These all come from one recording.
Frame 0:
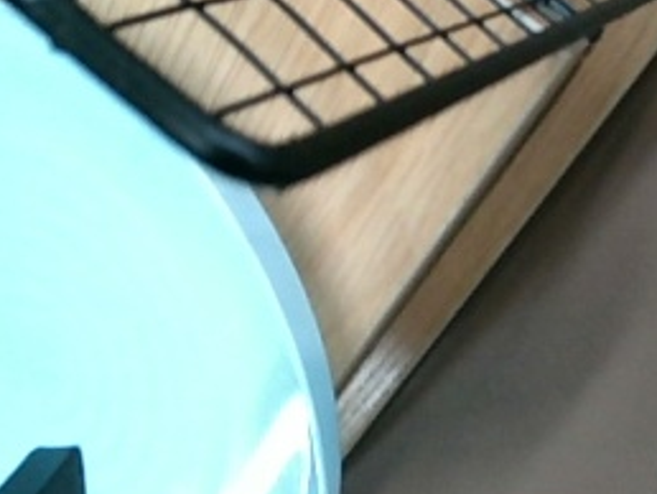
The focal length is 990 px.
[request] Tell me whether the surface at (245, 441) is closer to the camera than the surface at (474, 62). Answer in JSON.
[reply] {"result": false}
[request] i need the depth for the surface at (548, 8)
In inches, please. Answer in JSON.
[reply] {"result_in": 6.5}
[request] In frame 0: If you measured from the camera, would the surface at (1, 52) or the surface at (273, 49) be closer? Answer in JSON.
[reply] {"result": "surface at (273, 49)"}
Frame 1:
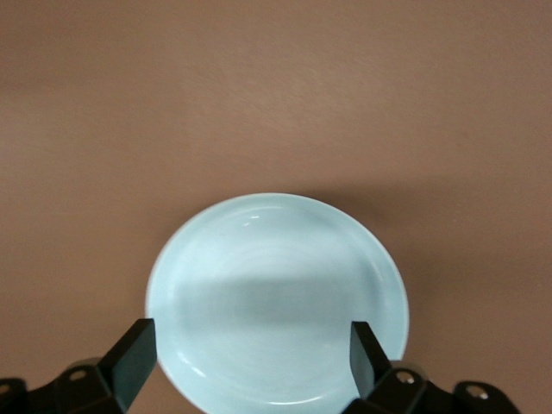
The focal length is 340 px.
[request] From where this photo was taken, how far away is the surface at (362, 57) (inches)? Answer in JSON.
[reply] {"result_in": 8.6}
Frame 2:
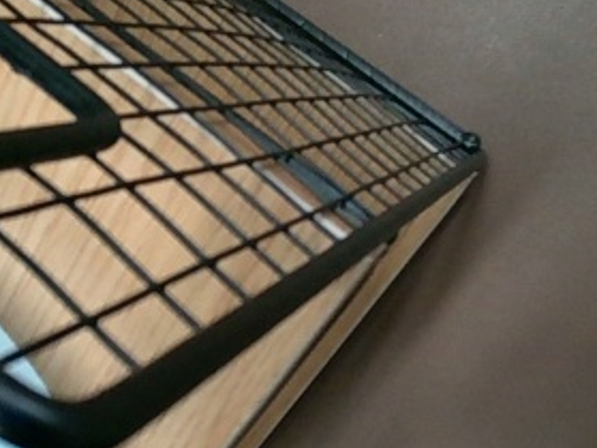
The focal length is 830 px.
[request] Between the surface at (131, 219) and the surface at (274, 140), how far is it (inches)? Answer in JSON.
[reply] {"result_in": 1.2}
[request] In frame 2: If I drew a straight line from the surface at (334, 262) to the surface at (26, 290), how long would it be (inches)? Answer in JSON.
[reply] {"result_in": 3.0}
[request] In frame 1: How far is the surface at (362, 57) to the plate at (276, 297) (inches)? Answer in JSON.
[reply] {"result_in": 7.0}
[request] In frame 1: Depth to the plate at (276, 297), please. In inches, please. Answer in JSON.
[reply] {"result_in": 9.7}
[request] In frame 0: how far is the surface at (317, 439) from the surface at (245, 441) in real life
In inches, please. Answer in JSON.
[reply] {"result_in": 1.1}
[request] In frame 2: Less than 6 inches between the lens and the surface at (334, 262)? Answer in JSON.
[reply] {"result": true}
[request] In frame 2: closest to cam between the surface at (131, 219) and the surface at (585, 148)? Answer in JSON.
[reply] {"result": "surface at (131, 219)"}
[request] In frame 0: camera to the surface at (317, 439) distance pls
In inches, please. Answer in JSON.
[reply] {"result_in": 7.5}
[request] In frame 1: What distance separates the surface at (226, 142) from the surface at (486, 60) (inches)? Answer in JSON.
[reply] {"result_in": 7.0}
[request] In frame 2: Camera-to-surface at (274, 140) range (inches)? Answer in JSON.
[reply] {"result_in": 6.1}
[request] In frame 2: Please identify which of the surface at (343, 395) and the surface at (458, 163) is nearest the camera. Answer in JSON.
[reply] {"result": "surface at (458, 163)"}
